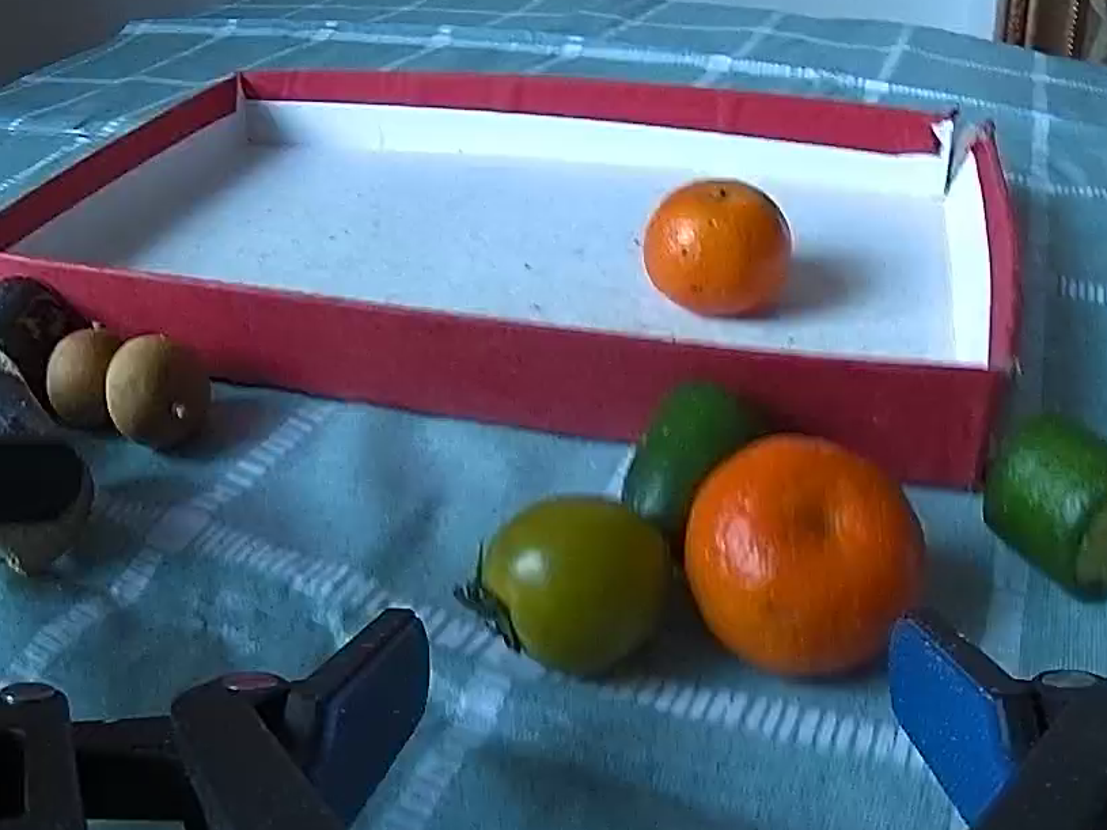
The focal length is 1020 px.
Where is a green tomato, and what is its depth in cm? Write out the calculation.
Pixel: (576, 580)
Edges: (500, 528), (652, 634)
Apparent size = √((652 − 500)² + (634 − 528)²) = 185 px
Physical size ≈ 3.3 cm
Distance = focal length × physical size ÷ apparent size = 1020 × 3.3 ÷ 185 = 18.2 cm
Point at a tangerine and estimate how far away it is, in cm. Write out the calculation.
Pixel: (803, 544)
Edges: (732, 650), (869, 460)
Apparent size = √((869 − 732)² + (650 − 460)²) = 234 px
Physical size ≈ 4.2 cm
Distance = focal length × physical size ÷ apparent size = 1020 × 4.2 ÷ 234 = 18.3 cm
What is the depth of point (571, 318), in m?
0.295
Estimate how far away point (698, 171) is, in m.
0.386
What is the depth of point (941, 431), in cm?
22.3
